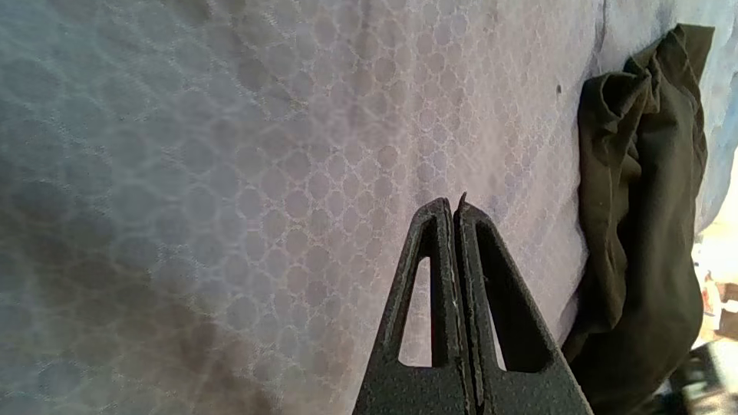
### Looking at this photo, is point (63, 200) farther from the camera than point (349, 394)?
(1) Yes
(2) No
2

### Judging from the image, how far is point (359, 295) from point (130, 175)?
(1) 74 mm
(2) 145 mm
1

### For my depth test, please say which of point (359, 295) and point (130, 175) is the farther object.
(1) point (359, 295)
(2) point (130, 175)
1

